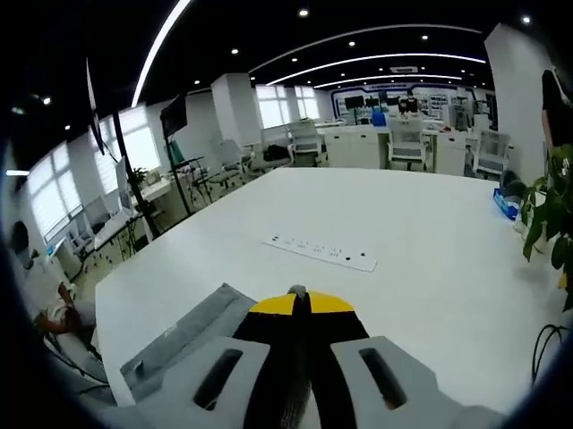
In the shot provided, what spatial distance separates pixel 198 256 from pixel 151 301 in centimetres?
19.4

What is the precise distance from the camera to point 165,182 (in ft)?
6.514

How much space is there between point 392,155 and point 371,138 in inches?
14.74

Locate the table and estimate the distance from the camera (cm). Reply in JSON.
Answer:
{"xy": [430, 268], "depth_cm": 28.7}

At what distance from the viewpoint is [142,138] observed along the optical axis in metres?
3.213

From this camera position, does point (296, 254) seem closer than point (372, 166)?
Yes

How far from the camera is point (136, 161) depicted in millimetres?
3178

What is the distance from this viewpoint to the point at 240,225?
1.951 ft

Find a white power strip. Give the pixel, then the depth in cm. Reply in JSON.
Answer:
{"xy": [325, 253], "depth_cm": 40.5}

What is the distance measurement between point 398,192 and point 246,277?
0.541 metres

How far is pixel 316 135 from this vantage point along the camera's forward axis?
271.3cm

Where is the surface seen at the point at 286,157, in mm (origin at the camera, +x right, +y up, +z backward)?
(-131, 723, -2603)

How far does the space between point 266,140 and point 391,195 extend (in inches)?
104.61

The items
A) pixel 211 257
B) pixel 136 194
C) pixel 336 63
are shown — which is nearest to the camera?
pixel 211 257

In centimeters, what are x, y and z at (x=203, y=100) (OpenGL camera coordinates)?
(-253.5, 297.6, -412.3)

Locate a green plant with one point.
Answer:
[548, 228]

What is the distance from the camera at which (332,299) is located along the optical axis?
9.8 centimetres

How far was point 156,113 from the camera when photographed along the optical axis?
3351mm

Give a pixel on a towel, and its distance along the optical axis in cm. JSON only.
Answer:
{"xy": [192, 333], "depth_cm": 25.2}

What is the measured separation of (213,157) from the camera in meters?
4.609

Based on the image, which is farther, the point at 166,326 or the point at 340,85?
the point at 340,85
